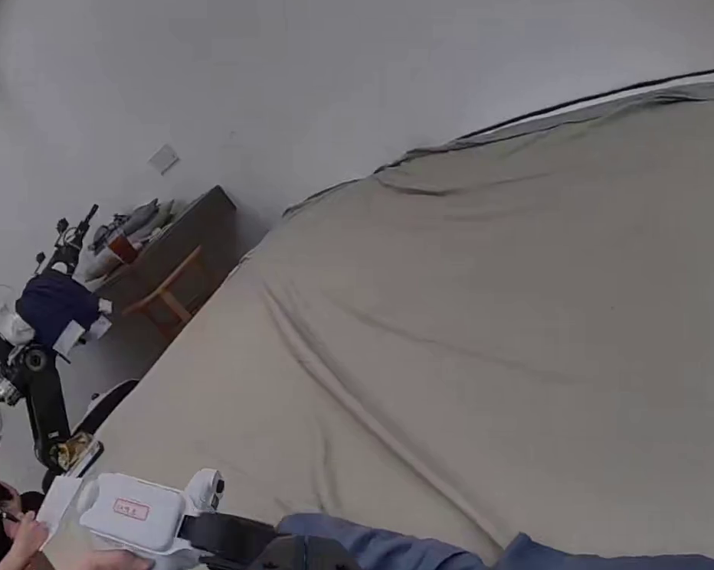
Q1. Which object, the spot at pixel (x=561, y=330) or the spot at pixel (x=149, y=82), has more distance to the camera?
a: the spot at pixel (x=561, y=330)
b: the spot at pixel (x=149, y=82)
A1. b

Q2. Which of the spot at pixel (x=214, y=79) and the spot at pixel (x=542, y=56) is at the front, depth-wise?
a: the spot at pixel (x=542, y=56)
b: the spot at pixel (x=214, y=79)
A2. a

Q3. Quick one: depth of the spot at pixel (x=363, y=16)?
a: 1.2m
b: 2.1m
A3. a

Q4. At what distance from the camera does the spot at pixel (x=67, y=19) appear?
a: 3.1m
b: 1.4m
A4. b

